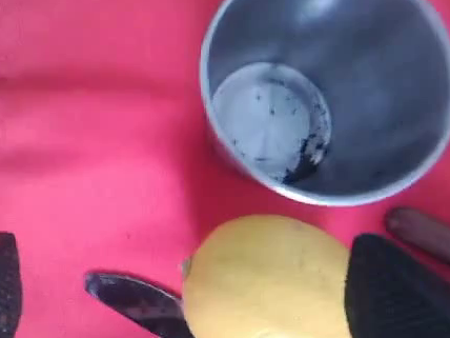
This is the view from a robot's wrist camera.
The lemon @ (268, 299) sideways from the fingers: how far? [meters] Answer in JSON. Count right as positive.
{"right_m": 0.026}

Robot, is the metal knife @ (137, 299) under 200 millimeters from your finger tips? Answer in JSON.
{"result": true}

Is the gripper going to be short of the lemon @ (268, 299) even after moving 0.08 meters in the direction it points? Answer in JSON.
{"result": false}

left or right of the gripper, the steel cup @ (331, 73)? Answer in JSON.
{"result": "right"}

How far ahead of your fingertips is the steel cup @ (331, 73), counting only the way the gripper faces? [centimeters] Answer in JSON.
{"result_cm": 10.9}

